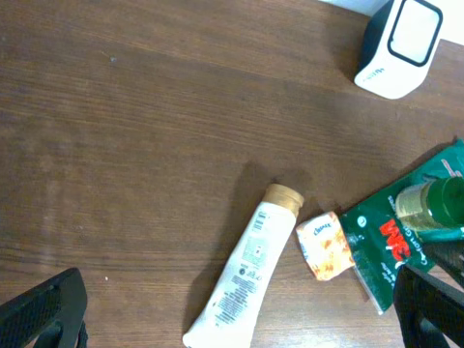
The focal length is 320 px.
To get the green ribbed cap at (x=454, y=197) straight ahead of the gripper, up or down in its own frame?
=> To aim directly at the green ribbed cap at (x=454, y=197), the end effector must shift, in its own frame, down.
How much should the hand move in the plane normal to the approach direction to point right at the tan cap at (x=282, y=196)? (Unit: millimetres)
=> The alignment correction needed for the tan cap at (x=282, y=196) in the tool frame is 49 millimetres right and 115 millimetres down.
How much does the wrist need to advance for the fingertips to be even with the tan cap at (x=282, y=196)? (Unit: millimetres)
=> Approximately 252 millimetres.
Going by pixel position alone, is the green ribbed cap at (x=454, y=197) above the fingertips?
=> Yes.
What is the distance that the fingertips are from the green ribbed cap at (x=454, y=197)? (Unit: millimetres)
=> The fingertips are 374 millimetres from the green ribbed cap at (x=454, y=197).
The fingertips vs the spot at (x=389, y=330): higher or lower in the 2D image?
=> In the 2D image, the fingertips appear higher than the spot at (x=389, y=330).
